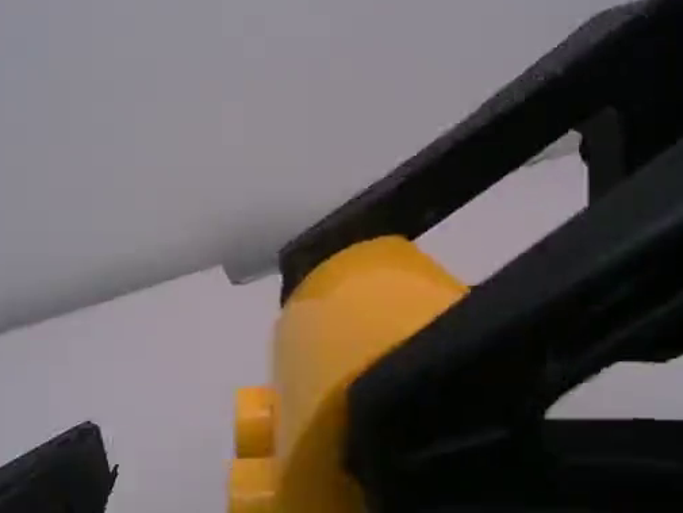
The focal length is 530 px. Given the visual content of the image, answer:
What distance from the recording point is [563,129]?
8.2cm

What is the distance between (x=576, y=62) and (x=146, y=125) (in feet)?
1.162

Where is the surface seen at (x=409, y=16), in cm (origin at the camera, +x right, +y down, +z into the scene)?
(5.5, -19.4, 42.5)

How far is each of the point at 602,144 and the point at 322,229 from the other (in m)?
0.052

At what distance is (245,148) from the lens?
43.0 centimetres

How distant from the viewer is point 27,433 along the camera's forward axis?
34.3 centimetres

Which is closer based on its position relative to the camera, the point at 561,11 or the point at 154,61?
the point at 154,61

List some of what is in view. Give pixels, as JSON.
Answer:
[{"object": "yellow block", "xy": [326, 362]}]

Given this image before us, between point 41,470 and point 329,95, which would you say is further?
point 329,95

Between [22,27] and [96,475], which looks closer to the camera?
[96,475]

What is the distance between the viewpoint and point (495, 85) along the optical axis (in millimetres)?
517

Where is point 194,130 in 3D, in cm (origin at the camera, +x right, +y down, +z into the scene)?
(-11.0, -9.5, 40.1)

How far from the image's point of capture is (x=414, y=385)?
0.039 metres

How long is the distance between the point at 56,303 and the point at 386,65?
334mm

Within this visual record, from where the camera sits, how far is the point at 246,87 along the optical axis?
0.399 meters

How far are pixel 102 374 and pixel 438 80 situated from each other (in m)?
0.369

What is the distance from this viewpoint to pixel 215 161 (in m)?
0.425

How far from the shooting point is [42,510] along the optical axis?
0.255 ft
